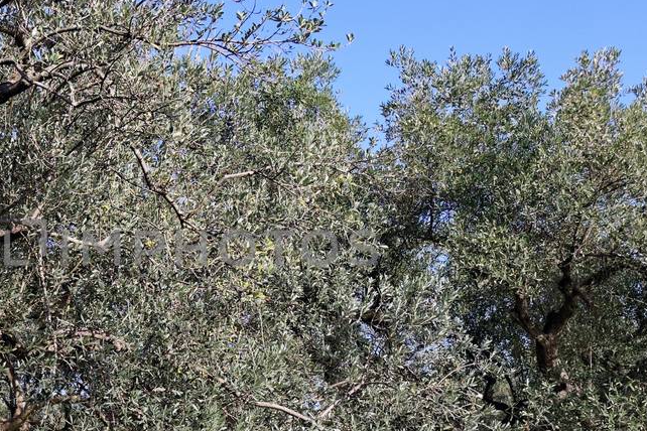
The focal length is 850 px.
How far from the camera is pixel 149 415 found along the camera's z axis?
34.7 ft

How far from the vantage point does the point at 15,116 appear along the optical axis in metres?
10.5

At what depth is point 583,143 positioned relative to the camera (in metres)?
19.1

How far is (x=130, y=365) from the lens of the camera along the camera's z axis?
35.1ft

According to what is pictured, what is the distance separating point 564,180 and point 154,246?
1069 centimetres

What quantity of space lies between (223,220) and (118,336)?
6.75 feet

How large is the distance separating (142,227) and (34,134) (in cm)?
179

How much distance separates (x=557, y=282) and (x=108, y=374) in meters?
12.2

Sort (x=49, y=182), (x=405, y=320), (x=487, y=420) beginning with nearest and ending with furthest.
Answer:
(x=49, y=182) → (x=405, y=320) → (x=487, y=420)

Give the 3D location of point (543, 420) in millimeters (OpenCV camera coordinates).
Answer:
(4595, 4446, 19618)

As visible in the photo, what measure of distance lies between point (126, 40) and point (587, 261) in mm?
13083

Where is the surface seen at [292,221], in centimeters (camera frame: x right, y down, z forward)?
(-47, 8, 1234)

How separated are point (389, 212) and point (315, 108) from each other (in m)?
3.08

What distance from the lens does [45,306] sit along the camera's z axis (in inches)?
410

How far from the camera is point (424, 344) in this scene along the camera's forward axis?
53.0 feet

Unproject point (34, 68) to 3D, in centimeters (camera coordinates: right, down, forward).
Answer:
(-329, -170, 936)

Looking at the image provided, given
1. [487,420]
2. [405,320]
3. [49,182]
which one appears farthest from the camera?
[487,420]

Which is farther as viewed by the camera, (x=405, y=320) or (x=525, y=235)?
(x=525, y=235)

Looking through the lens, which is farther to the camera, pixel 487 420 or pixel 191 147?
pixel 487 420

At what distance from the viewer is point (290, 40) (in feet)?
32.3

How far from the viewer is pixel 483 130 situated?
20.6 meters

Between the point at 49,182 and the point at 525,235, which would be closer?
the point at 49,182

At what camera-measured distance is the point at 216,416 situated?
1073cm
